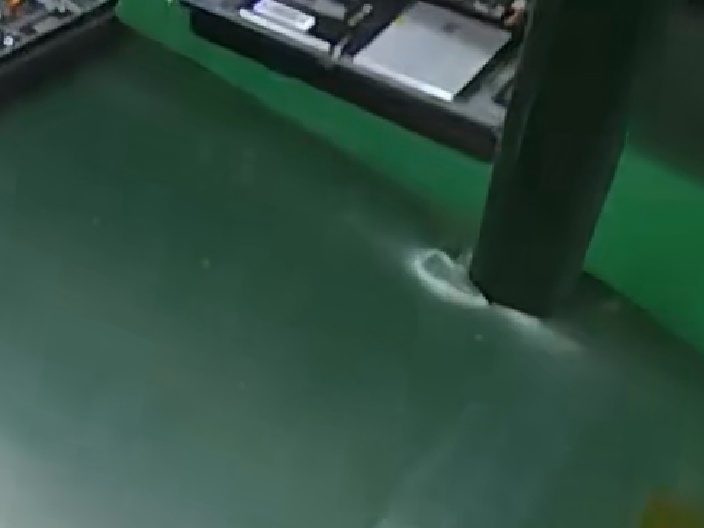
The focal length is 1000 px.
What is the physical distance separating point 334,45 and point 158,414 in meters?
0.30

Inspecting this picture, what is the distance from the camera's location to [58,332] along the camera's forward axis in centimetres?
51.6

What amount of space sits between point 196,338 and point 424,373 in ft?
0.40

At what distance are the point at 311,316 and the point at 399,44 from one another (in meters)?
0.22

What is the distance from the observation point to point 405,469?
1.582 feet

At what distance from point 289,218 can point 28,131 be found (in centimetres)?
17.7

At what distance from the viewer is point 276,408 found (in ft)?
1.66

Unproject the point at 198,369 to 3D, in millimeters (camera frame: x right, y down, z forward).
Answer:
(-81, 55, 513)

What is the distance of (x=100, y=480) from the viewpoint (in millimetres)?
461

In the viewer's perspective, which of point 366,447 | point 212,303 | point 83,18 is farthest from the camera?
point 83,18

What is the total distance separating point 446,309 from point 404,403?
0.06m

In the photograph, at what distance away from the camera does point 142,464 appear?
18.61 inches

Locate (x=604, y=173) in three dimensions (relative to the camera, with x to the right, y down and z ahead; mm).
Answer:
(118, -42, 500)

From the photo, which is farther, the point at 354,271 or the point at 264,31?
the point at 264,31

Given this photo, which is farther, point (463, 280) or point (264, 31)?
point (264, 31)

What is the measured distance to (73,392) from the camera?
49.3 centimetres

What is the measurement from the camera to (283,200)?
1.918 ft

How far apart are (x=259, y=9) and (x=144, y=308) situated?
26.2cm

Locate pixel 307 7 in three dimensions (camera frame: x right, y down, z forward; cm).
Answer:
(-3.3, -17.4, 70.5)

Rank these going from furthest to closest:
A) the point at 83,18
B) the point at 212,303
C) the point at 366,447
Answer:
the point at 83,18
the point at 212,303
the point at 366,447

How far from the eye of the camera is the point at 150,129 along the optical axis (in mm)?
621

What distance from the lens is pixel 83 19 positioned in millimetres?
671

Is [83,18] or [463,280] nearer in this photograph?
[463,280]
